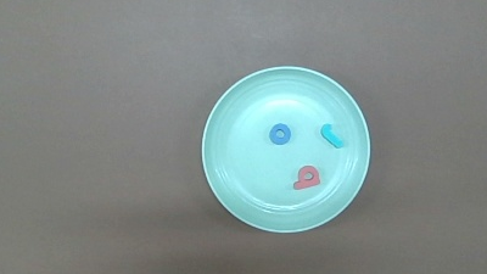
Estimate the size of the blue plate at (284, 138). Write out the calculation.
Real size ≈ 19.6 cm
Edge pixels: (202, 149), (369, 149)
Size in pixels = 369 - 202 = 167 px
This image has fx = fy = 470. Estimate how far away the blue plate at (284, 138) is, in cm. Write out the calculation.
Distance = focal length * real size / size in pixels = 470 * 19.6 / 167 = 55.2 cm
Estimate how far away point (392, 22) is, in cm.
56.5
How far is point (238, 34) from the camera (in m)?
0.571
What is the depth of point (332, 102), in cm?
56.0
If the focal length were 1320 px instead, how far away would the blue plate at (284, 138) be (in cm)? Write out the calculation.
Distance = focal length * real size / size in pixels = 1320 * 19.6 / 167 = 154.9 cm
